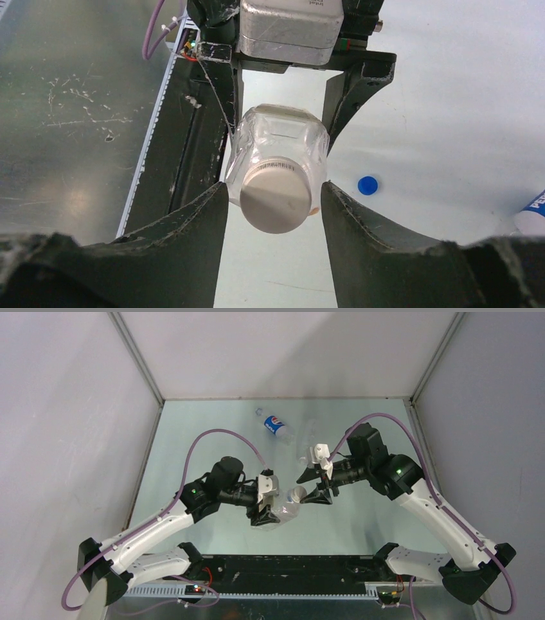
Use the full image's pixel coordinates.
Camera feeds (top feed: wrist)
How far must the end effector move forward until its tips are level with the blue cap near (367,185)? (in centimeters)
16.5 centimetres
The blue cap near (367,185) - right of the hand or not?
Yes
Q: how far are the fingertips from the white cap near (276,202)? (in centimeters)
0.8 centimetres
